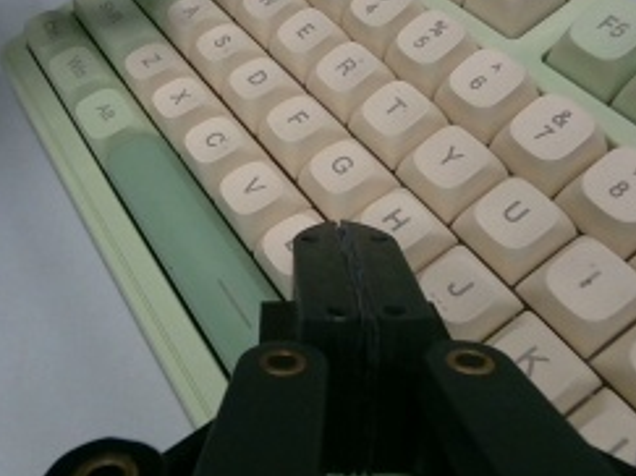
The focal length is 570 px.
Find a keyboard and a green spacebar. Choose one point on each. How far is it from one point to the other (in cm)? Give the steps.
Keyboard: at (386, 74), depth: about 14.0 cm
Green spacebar: at (215, 275), depth: about 12.4 cm
Gap across the image: about 6.3 cm
Depth gap = 14.0 - 12.4 = 1.6 cm
Straight-line distance = sqrt(gap across the image^2 + depth gap^2) = sqrt(6.3^2 + 1.6^2) = 6.5 cm
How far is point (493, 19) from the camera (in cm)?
14.3
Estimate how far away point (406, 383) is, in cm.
7.0
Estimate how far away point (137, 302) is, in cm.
13.2
